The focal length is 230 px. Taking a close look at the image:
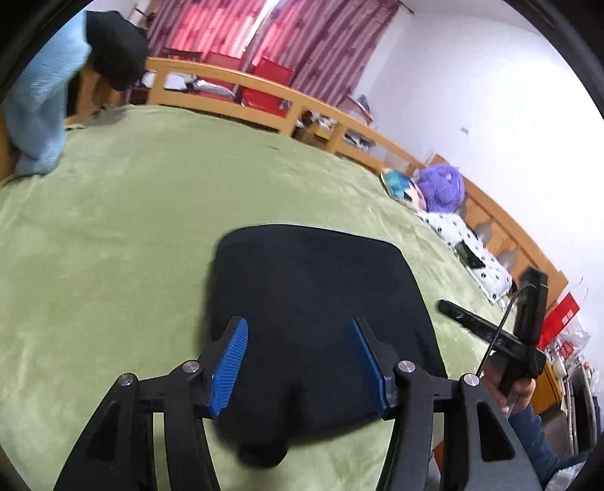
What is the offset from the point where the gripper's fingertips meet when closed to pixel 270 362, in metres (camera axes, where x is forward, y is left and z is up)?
(0.035, 0.022, -0.041)

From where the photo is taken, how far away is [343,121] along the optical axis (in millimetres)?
1015

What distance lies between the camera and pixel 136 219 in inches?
11.19

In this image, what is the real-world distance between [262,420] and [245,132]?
94.5cm

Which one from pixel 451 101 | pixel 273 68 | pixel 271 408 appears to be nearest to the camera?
pixel 271 408

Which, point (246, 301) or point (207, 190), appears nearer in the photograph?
point (246, 301)

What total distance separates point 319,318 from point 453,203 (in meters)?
1.48

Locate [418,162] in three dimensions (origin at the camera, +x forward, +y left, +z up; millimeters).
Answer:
(1342, -815, 694)

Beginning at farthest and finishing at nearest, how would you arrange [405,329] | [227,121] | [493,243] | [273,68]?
[273,68]
[493,243]
[227,121]
[405,329]

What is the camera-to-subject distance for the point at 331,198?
67.5 cm

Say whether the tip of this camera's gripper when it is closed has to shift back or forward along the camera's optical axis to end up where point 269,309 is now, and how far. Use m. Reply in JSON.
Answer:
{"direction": "forward", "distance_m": 0.065}

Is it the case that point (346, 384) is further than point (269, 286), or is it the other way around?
point (269, 286)

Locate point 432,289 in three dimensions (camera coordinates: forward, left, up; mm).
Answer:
(549, -358, -72)

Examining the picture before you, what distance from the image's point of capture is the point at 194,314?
9.07 inches

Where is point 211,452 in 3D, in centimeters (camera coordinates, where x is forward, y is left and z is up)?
(13.3, 7.3, -15.6)

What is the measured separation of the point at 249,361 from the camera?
162 mm

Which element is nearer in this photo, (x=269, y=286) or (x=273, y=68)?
(x=269, y=286)

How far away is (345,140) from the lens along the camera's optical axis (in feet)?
6.68

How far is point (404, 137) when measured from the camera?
172.6 centimetres

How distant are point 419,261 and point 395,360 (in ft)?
2.15

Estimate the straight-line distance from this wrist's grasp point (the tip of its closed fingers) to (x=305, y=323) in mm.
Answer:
73

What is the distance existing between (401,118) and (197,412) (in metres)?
2.43

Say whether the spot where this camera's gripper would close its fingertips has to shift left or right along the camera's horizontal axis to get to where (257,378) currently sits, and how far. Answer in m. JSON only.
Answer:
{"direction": "left", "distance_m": 0.031}

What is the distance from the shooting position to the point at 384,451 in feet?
0.63

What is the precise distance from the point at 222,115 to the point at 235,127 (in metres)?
0.16

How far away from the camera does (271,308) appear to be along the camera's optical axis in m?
0.20

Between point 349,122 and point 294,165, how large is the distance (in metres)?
0.55
